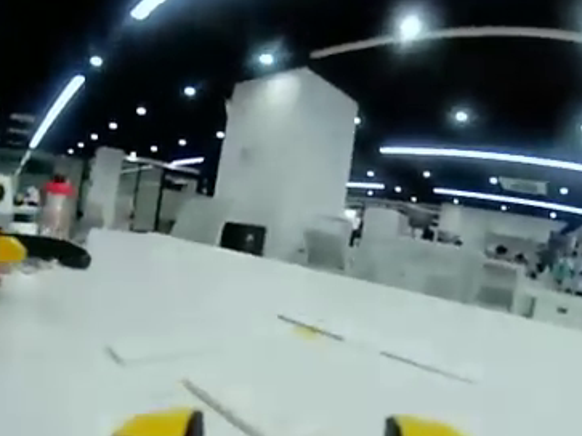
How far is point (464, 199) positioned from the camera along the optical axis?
16.708ft

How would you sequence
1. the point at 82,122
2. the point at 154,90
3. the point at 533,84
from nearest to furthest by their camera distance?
the point at 533,84 → the point at 154,90 → the point at 82,122

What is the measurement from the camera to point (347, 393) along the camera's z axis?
25.1cm

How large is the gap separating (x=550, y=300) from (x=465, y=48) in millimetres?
2434

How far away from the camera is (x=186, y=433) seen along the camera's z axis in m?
0.077

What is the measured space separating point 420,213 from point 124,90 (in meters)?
4.860

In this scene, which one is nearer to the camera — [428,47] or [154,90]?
[428,47]

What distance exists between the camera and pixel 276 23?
2793 millimetres

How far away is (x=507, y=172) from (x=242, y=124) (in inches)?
167.91

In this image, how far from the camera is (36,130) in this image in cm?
434.0

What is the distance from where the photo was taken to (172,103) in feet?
14.698

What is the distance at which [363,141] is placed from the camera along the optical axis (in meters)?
5.051

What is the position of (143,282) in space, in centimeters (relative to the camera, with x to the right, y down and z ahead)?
(-25.9, 10.9, 54.4)

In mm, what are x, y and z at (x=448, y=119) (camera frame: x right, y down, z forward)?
(2038, -1334, 3960)

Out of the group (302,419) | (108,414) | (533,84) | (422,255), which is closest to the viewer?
(108,414)

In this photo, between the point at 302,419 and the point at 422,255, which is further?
the point at 422,255

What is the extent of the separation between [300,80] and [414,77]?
1.298 m

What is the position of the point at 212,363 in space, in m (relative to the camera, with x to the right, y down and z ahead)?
(-0.071, 0.129, 0.277)

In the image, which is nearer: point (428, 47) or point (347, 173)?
point (428, 47)

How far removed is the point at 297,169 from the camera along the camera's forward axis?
318.5 cm

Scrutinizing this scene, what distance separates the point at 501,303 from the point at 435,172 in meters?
4.102

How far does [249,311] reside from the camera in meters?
0.464

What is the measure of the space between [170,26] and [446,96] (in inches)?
122.89
